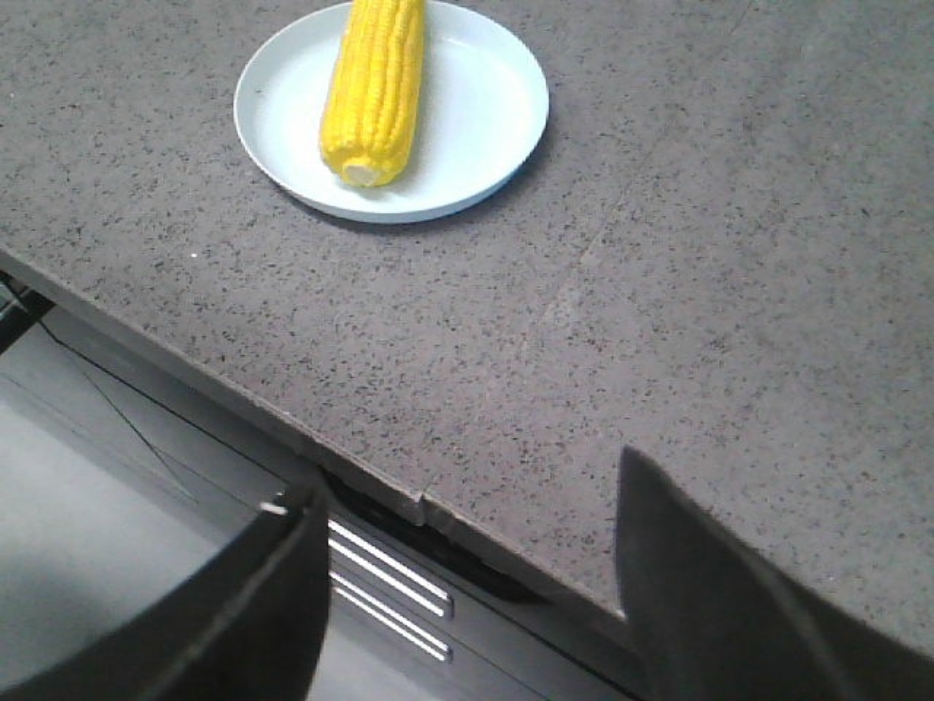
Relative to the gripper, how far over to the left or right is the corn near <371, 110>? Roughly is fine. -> Left 54 millimetres.
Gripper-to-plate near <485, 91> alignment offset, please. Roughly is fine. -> Right 8 millimetres / up 54 millimetres.
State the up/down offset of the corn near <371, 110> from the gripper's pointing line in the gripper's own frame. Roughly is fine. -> Up 48 millimetres.
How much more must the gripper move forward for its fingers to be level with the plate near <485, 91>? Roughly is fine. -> 380 millimetres.
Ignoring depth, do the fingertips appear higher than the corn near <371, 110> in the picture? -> No.
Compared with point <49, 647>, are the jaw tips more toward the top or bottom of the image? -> Top.
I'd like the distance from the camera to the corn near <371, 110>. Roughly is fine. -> 382 millimetres.
